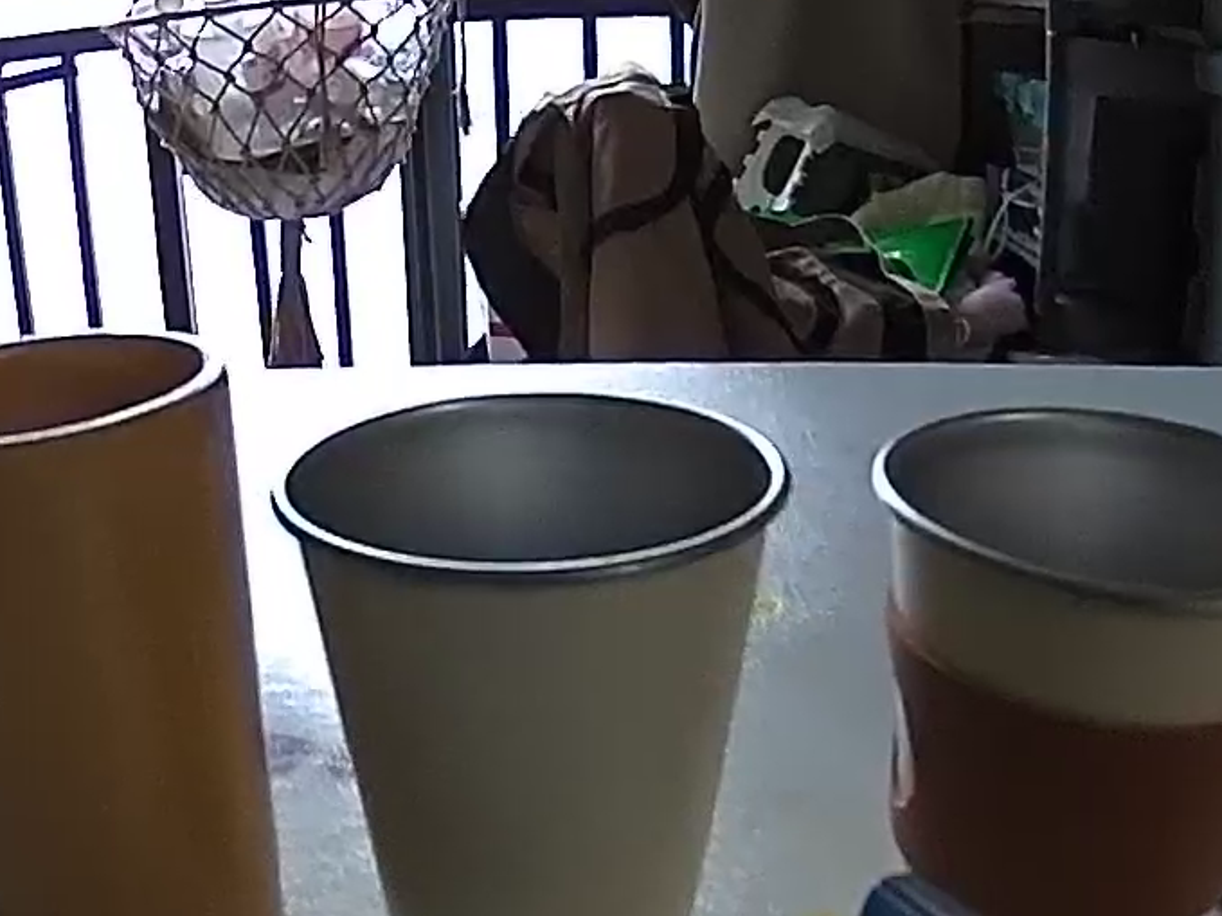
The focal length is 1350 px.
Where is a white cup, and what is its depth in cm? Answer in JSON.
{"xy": [535, 713], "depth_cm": 19.9}
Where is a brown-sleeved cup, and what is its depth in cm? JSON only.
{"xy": [1102, 677], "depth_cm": 17.7}
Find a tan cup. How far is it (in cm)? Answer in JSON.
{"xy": [76, 677], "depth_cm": 21.7}
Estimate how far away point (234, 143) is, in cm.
135.9
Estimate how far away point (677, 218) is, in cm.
101.6
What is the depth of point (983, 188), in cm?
154.2
